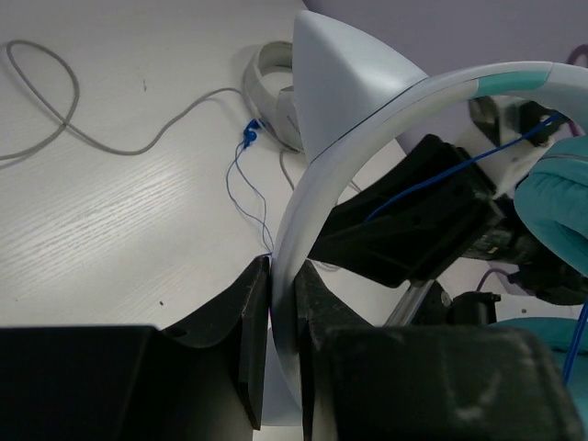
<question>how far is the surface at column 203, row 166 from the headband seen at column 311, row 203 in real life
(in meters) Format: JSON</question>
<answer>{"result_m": 0.417}</answer>
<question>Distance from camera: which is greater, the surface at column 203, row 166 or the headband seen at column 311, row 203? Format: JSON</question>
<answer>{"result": "surface at column 203, row 166"}</answer>
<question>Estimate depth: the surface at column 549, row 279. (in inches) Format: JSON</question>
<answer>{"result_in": 11.8}</answer>
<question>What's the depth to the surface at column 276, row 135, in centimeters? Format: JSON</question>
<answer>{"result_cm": 59.3}</answer>
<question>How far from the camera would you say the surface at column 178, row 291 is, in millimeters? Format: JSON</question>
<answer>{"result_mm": 431}</answer>
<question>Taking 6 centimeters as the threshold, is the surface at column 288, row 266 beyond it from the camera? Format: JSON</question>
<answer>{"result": true}</answer>
